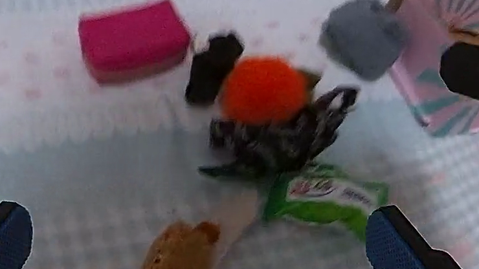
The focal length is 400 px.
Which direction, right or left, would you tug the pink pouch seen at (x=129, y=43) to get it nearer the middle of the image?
right
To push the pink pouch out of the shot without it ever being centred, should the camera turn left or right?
right
